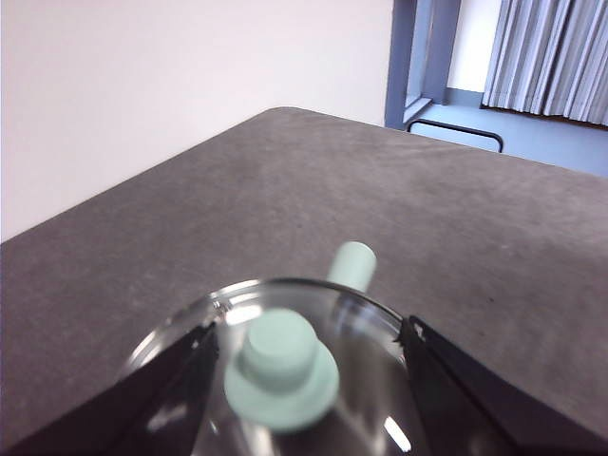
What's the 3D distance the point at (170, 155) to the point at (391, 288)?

about 0.455 m

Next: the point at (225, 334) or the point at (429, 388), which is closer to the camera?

the point at (429, 388)

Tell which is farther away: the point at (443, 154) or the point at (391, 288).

the point at (443, 154)

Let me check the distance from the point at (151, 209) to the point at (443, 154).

about 0.486 m

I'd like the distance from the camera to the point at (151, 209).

about 0.595 m

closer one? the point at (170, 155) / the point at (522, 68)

the point at (170, 155)

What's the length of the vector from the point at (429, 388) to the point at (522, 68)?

about 3.461 m

